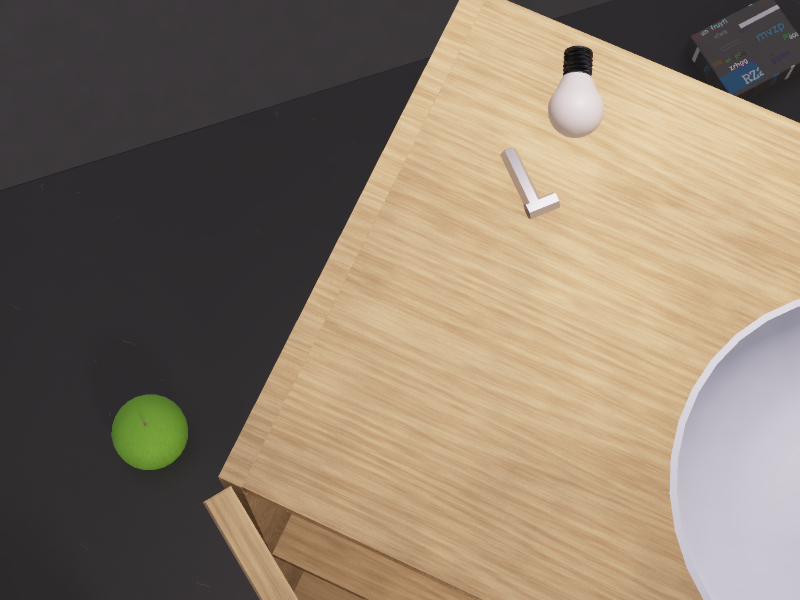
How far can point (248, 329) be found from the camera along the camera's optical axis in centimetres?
136.3

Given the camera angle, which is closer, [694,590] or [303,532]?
[694,590]

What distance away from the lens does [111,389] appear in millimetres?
1346

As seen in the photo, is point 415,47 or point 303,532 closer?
point 303,532

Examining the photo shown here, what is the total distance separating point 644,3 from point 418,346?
0.840 m

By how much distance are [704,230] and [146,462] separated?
67.9 centimetres

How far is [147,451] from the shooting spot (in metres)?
1.278

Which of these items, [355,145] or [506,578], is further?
[355,145]

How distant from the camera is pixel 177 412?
129.6cm

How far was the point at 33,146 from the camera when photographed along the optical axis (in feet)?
7.975

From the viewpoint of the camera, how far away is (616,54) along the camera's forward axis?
75.2 centimetres

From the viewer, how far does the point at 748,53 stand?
1418 mm

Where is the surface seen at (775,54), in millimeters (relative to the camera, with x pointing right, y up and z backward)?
(340, 222, -1418)

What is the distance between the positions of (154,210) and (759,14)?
576 mm

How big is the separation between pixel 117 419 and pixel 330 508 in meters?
0.637

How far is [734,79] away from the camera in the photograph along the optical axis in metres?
1.410

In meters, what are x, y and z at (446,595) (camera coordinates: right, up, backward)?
(0.026, -0.166, -0.878)

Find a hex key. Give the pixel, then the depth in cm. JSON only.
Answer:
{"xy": [527, 186], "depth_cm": 72.3}
